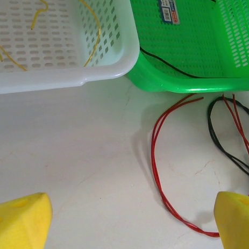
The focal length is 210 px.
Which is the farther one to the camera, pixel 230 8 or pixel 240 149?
pixel 230 8

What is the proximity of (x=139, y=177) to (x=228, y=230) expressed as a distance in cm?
20.7

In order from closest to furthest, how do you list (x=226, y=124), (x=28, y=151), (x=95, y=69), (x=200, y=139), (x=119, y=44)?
(x=95, y=69), (x=119, y=44), (x=28, y=151), (x=200, y=139), (x=226, y=124)

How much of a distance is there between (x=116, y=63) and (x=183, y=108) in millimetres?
170

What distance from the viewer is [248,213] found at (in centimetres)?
7.0

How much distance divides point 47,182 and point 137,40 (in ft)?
0.623

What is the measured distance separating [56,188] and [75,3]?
10.10 inches

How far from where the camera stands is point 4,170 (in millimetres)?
243

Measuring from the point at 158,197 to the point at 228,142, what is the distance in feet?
0.505

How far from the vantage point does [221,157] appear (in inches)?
13.09

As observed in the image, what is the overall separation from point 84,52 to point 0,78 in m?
0.149

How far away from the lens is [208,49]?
375mm

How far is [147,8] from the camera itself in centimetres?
35.5

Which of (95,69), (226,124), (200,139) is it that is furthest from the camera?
(226,124)

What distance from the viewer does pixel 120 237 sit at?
10.29 inches

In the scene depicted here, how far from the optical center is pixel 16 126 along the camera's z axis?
0.845 ft

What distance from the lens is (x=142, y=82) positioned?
0.945 ft

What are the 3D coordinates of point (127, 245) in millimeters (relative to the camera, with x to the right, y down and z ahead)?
(4, 151, 262)

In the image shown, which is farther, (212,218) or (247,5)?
(247,5)

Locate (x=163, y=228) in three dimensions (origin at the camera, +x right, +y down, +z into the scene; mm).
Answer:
(52, 138, 279)

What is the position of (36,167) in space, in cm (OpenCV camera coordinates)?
(-10.5, 5.1, 25.3)

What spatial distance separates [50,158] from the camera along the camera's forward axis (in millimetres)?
260

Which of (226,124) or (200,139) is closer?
(200,139)
